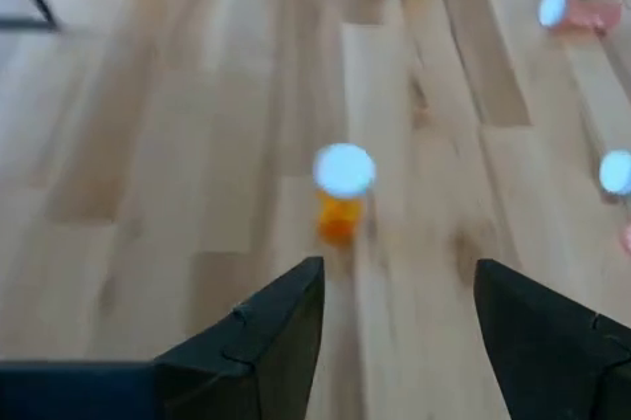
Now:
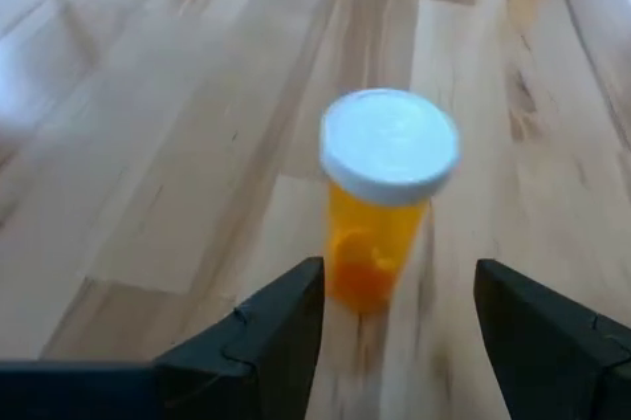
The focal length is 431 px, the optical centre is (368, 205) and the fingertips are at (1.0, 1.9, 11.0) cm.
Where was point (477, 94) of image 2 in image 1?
[390, 101]
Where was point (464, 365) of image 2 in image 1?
[395, 261]
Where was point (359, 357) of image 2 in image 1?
[343, 268]
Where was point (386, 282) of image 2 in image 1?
[350, 225]
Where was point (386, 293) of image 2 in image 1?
[351, 230]
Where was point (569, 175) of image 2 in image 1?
[447, 148]
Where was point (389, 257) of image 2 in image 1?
[350, 216]
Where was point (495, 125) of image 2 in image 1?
[401, 120]
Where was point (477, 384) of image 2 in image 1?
[405, 272]
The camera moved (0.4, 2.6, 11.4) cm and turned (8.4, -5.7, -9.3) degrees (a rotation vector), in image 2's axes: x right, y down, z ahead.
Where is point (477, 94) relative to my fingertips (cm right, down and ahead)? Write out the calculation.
In image 1: (390, 101)
Lens distortion: small
Corrected for the turn = (390, 101) rotated by (-8.4, 5.7, 9.3) degrees = (444, 173)
Parallax in y = 173 - 94 = 79 px
Pixels from centre = 173 - 205 = -32 px
Depth = (focal length * move down - pixels from centre * move ahead) / parallax = (431 * 2.6 - (-32) * 11.4) / 79 = (1120.6 - (-364.8)) / 79 = 1485.4 / 79 = 18.8 cm
Right of the camera = (x - centre x) * depth / focal length = (477 - 368) * 18.8 / 431 = 4.8 cm
Down from the camera = (y - centre y) * depth / focal length = (94 - 205) * 18.8 / 431 = -4.8 cm
Offset = (right, down, depth) - fingertips = (4.8, -4.8, 18.8) - (1.0, 1.9, 11.0) = (3.8, -6.7, 7.8) cm
If I closed now, would that point be between the fingertips? no
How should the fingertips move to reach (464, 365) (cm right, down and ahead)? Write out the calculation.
In image 1: (395, 261)
Lens distortion: small, but the parallax is too slight for a reliable depth
Depth by eye ~ 11.9 cm
Right of the camera = (x - centre x) * depth / focal length = (464 - 368) * 11.9 / 431 = 2.7 cm
Down from the camera = (y - centre y) * depth / focal length = (365 - 205) * 11.9 / 431 = 4.4 cm
Offset = (right, down, depth) - fingertips = (2.7, 4.4, 11.9) - (1.0, 1.9, 11.0) = (1.7, 2.5, 0.9) cm
If I closed now, would that point be between the fingertips? no
